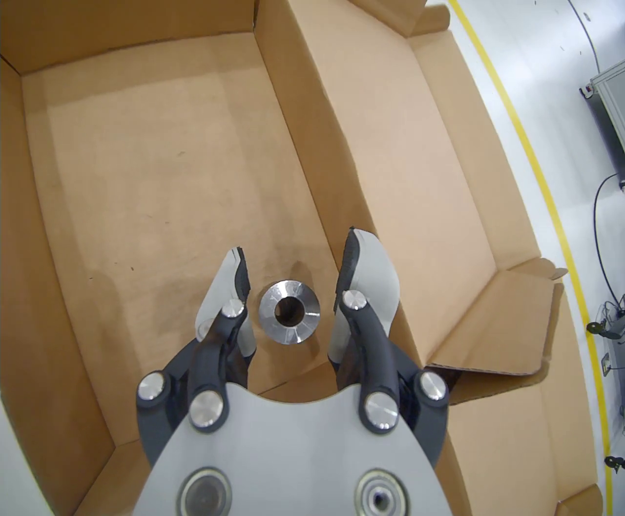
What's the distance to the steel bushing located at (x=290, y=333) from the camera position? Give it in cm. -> 13.9 cm.
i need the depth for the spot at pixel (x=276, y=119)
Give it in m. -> 0.205 m.
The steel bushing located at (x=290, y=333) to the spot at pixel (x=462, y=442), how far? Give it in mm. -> 137 mm.
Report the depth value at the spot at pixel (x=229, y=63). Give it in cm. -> 20.1 cm.
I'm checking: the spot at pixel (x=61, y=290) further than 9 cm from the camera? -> Yes.
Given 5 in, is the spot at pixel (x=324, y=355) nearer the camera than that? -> No.
